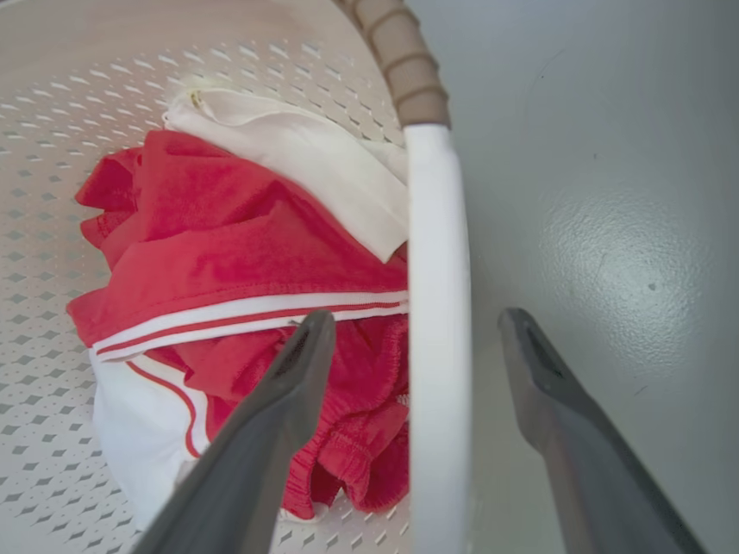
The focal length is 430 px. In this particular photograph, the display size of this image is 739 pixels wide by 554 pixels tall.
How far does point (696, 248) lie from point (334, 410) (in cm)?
19.2

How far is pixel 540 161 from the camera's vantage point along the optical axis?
0.738 ft

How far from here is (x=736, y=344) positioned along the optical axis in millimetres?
191

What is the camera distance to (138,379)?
0.663 feet

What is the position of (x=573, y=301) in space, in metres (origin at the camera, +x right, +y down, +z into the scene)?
(0.110, 0.014, 0.220)

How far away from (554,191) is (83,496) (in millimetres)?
290

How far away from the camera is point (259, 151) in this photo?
19.6cm

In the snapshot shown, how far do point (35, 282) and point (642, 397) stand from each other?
1.096 ft

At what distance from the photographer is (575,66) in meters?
0.219

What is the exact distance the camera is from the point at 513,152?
0.748ft

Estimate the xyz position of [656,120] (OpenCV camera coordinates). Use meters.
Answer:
(0.147, -0.080, 0.204)

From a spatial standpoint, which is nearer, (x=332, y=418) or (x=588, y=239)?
(x=332, y=418)

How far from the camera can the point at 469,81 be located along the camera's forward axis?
0.231m

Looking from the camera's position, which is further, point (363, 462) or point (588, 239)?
point (588, 239)

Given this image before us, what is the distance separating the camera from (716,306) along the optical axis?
0.194m

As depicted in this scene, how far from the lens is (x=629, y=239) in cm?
21.0

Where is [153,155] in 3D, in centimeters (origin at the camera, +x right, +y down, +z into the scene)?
(-9.5, -5.3, 19.2)

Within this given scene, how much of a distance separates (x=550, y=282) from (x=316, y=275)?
12.9cm

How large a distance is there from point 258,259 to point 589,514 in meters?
0.148

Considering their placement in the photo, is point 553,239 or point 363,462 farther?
point 553,239
